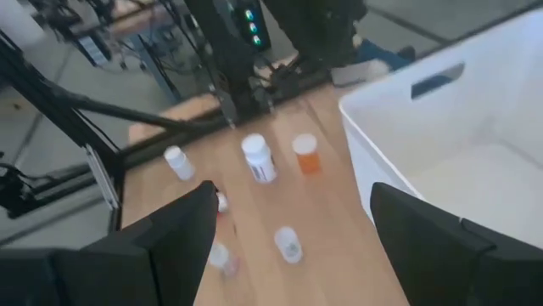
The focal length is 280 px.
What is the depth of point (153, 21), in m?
1.627
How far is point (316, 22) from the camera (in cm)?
39.4
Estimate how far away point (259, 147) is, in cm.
49.8
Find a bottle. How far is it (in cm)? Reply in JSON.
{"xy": [257, 151], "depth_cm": 49.6}
